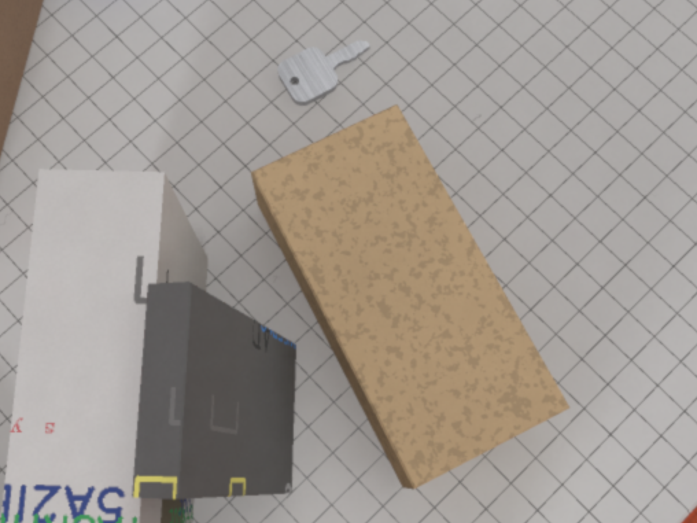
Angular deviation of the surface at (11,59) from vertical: 0 deg
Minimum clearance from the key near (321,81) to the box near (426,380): 3.1 cm
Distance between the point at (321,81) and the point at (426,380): 13.6 cm
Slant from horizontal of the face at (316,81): 0 deg
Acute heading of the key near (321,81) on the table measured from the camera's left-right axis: 30 deg
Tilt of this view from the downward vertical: 17 deg
